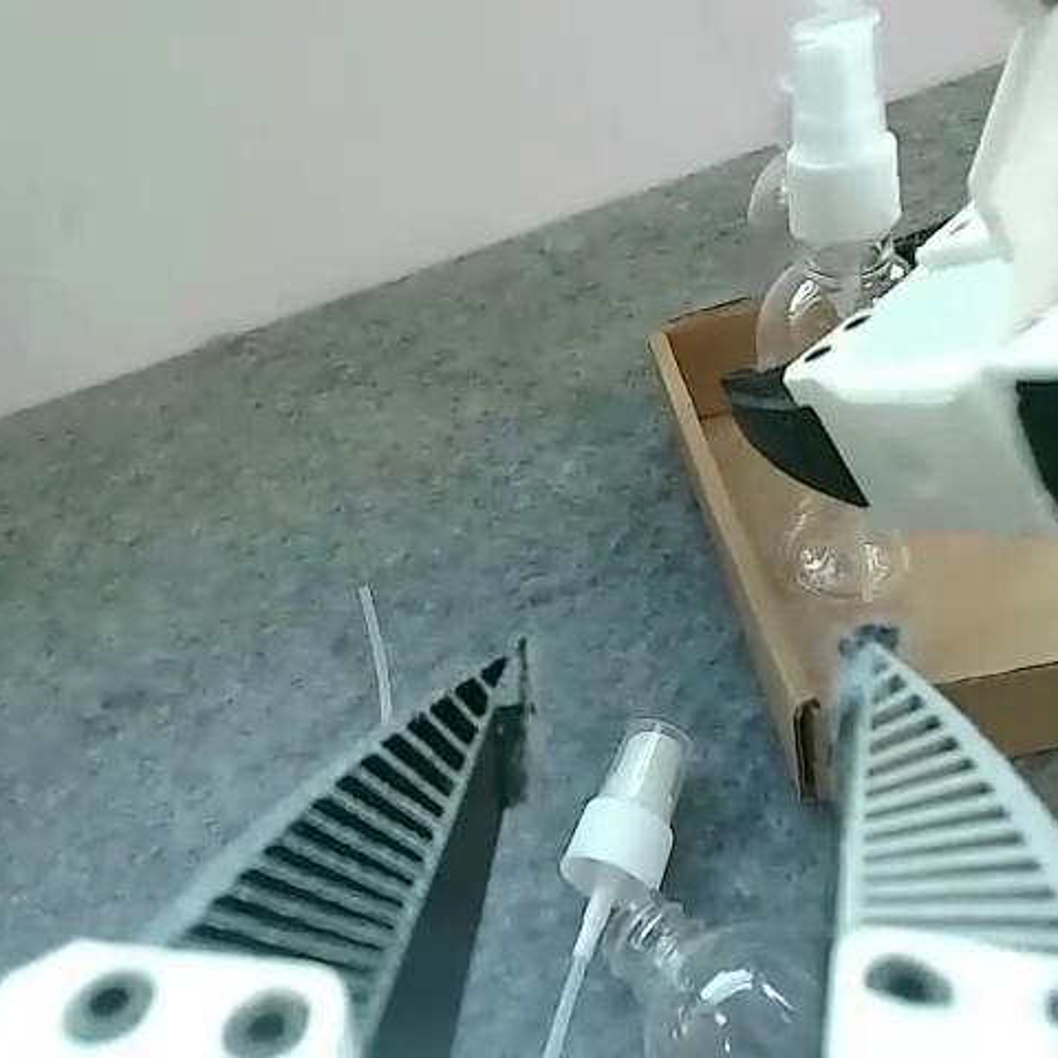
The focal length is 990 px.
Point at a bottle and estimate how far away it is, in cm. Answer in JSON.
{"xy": [724, 992], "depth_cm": 21.5}
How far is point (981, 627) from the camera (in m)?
0.26
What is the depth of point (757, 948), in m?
0.22
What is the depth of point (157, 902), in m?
0.26
